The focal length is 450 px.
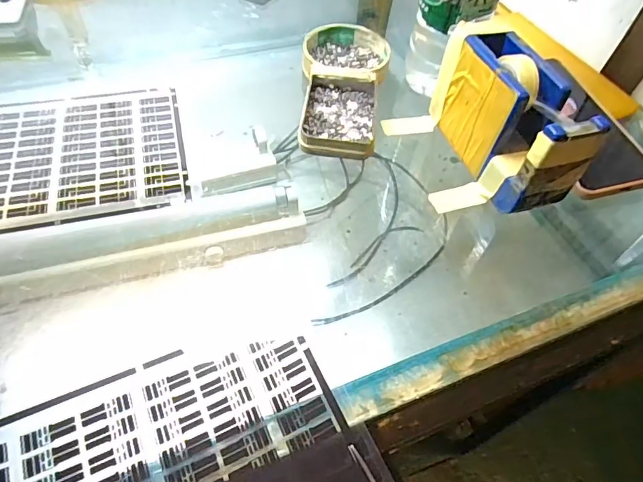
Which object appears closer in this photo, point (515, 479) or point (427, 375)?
point (427, 375)

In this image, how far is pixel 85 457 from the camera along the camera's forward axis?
0.218m

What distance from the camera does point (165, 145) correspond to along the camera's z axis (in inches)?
13.98

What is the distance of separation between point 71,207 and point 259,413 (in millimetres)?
197

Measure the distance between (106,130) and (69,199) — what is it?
0.076 meters

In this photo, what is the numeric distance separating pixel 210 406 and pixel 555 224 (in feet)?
1.544

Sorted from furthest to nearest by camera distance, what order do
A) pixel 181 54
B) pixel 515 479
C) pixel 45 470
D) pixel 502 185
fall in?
pixel 515 479
pixel 181 54
pixel 502 185
pixel 45 470

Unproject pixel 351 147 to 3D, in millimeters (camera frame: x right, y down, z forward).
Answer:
(24, -74, 353)

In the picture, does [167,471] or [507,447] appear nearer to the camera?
[167,471]

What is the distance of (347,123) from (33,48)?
369 mm

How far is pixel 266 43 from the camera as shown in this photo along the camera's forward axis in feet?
2.489

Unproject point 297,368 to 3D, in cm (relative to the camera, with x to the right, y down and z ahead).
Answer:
(-1.3, 7.0, 24.4)

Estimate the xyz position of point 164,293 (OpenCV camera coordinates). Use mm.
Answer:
(-161, 54, 458)

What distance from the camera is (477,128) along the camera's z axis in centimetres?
33.9

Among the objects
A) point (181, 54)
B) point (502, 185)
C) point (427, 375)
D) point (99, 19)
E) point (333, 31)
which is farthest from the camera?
point (181, 54)

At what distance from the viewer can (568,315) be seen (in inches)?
11.52

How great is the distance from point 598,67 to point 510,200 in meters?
0.244

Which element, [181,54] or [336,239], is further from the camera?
[181,54]

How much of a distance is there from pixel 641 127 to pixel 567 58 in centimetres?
11.1

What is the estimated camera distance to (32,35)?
48.0cm

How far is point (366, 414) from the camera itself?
0.807 feet

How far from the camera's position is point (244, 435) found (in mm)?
227

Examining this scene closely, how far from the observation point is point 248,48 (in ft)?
2.476
